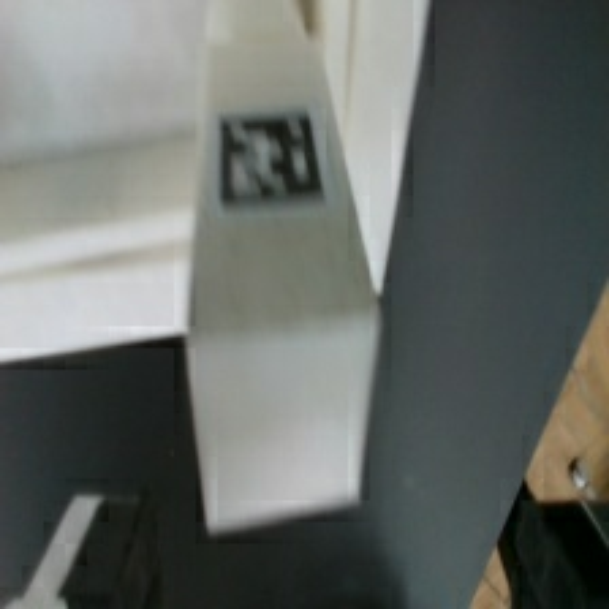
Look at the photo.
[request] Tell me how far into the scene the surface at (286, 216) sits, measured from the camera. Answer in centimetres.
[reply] About 8.4 centimetres.
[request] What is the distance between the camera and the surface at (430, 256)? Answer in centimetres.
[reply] About 21.1 centimetres.
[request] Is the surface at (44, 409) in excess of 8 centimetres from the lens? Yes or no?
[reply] Yes.
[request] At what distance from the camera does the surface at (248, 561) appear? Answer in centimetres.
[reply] About 29.6 centimetres.
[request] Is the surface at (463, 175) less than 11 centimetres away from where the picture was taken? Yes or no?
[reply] No.
